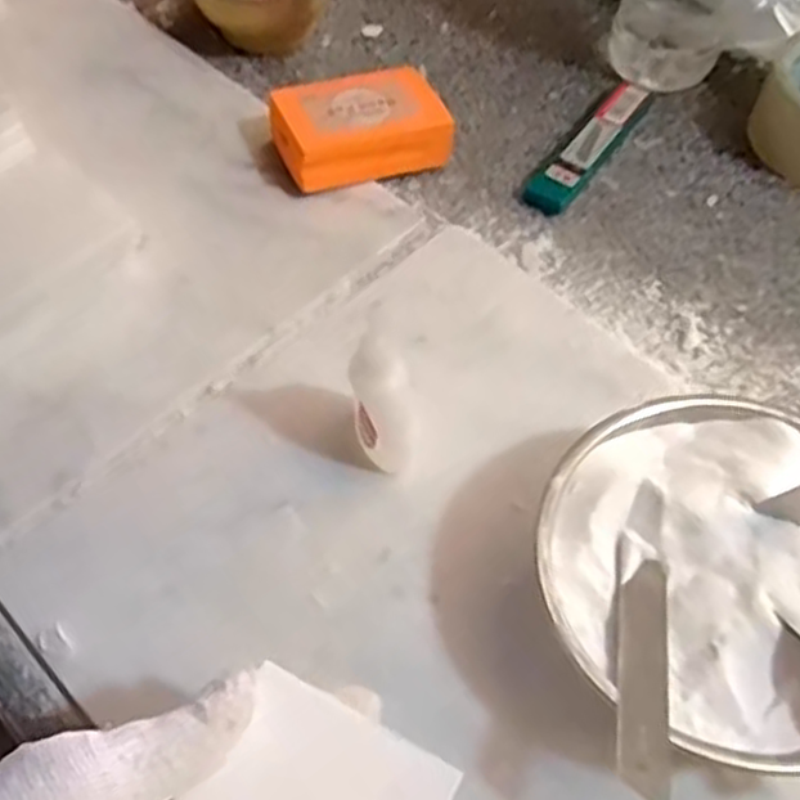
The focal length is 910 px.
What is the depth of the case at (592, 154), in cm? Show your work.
Endpoints: (638, 87), (534, 207)
True size ≈ 9.4 cm
Size in the image = √((638 - 534)² + (207 - 87)²) = 159 px
Distance = focal length · true size / size in the image = 910 · 9.4 / 159 = 53.8 cm
